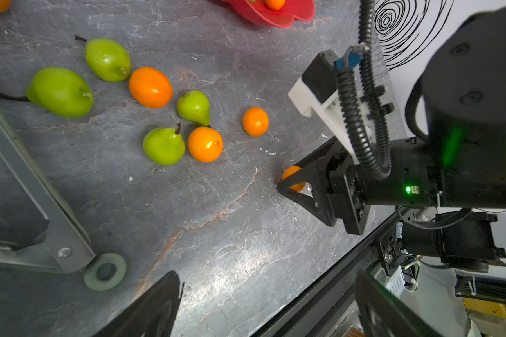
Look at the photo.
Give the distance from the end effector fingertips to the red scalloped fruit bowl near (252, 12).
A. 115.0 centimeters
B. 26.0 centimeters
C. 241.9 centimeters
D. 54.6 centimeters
B. 26.0 centimeters
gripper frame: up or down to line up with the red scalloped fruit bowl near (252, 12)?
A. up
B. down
A. up
